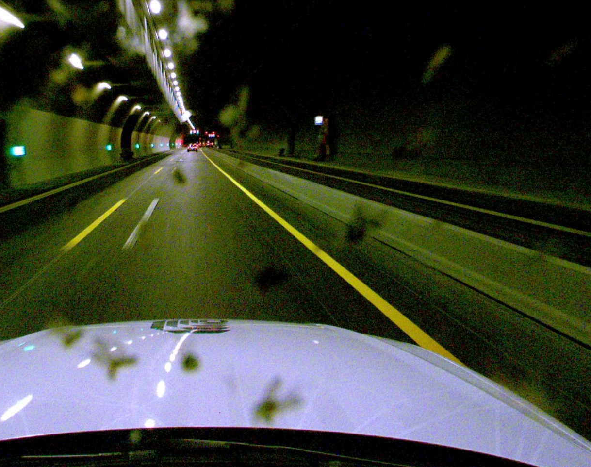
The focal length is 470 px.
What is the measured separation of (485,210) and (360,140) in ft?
62.4

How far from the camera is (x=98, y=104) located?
26.6m

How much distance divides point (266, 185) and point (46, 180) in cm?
928

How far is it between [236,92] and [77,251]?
162ft

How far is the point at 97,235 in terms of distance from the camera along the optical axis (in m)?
7.51

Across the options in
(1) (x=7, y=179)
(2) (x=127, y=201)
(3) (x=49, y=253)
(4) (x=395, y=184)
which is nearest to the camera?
(3) (x=49, y=253)

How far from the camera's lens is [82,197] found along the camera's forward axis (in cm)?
1292

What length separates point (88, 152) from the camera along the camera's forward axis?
27488 millimetres

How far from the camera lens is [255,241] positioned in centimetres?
740

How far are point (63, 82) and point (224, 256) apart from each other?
16.3 metres

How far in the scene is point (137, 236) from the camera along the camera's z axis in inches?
294

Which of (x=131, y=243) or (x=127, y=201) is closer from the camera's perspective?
(x=131, y=243)

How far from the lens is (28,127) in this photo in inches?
651

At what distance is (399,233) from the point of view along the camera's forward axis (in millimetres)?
7128

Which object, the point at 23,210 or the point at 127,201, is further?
the point at 127,201

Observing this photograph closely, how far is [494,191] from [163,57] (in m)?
21.3

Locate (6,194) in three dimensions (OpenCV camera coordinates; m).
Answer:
(-8.55, -0.94, 12.62)

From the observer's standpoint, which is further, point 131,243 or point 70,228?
point 70,228

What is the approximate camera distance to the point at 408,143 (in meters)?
23.6

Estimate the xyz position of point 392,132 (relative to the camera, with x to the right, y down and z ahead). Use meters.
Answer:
(4.76, -5.11, 25.31)

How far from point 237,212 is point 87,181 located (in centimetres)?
1148

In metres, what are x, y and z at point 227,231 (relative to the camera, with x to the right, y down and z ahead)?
(-1.19, -0.01, 8.17)

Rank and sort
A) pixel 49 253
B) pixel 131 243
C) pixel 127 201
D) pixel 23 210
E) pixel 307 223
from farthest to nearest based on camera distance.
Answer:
pixel 127 201
pixel 23 210
pixel 307 223
pixel 131 243
pixel 49 253
